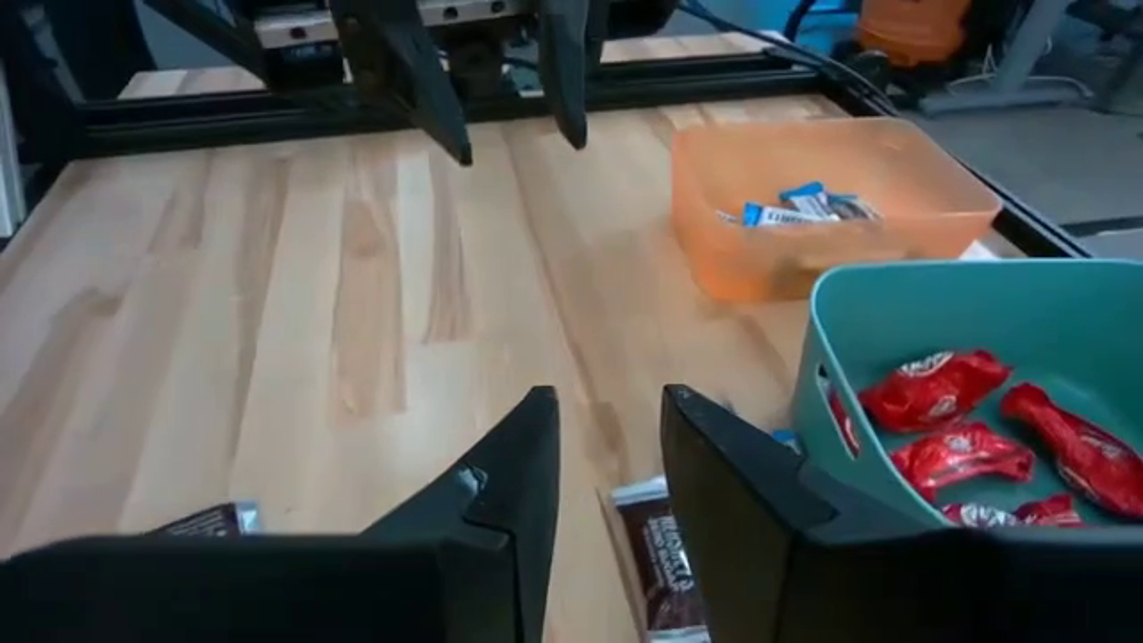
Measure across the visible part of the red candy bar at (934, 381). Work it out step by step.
Real size ≈ 3.4 cm
Edge pixels: (924, 359), (951, 418)
Size in the image = √((951 − 924)² + (418 − 359)²) = 65 px
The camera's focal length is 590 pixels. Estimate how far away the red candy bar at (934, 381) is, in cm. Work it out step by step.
Depth = focal length × real size / size in the image = 590 × 3.4 / 65 = 30.9 cm
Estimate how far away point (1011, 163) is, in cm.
223.4
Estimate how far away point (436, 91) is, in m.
0.203
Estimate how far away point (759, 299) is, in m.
0.379
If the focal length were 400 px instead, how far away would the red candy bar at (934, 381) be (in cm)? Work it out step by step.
Depth = focal length × real size / size in the image = 400 × 3.4 / 65 = 20.9 cm
